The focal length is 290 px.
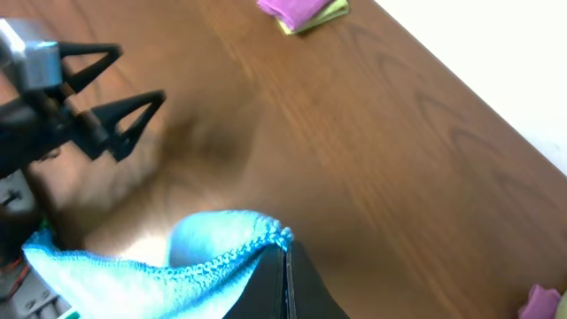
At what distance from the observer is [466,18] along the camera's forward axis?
1.727 ft

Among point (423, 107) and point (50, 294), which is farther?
point (423, 107)

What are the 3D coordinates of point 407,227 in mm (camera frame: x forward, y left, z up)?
(460, -203, -112)

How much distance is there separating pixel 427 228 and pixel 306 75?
342 millimetres

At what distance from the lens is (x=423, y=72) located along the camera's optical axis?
1.895ft

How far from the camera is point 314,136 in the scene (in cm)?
50.8

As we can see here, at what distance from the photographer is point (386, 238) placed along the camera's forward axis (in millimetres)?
451

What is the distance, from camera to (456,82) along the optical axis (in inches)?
22.61

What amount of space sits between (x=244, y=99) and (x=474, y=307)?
493 mm

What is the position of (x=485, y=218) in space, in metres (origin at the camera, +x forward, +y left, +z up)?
(0.474, -0.341, -0.101)

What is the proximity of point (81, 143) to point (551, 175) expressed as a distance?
28.52 inches

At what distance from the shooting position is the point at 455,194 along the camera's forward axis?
19.15 inches

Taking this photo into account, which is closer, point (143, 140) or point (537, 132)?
point (143, 140)

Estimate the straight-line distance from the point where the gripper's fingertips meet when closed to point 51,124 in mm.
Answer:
285

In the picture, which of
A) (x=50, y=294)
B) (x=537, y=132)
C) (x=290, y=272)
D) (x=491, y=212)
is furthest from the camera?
(x=537, y=132)

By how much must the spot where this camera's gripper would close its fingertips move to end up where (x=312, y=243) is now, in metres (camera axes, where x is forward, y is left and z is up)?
(0.346, -0.048, -0.096)

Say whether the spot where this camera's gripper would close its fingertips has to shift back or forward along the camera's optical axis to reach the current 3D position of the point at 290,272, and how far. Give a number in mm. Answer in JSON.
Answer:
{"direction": "back", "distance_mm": 22}

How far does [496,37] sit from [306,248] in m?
0.495

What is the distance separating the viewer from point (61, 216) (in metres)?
0.431

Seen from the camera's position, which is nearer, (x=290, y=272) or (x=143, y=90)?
(x=290, y=272)

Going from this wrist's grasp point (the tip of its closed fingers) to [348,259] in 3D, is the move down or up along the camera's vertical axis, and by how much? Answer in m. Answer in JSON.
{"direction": "down", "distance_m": 0.119}

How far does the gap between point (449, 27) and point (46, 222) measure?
0.777 meters

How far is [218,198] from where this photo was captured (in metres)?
0.456

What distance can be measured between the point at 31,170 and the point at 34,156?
9.39 inches

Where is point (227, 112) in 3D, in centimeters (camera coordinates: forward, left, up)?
(51.3, 9.6, 8.0)

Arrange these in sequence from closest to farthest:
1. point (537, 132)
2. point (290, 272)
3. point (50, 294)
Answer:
point (290, 272)
point (50, 294)
point (537, 132)

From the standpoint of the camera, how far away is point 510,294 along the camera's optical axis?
43.3 centimetres
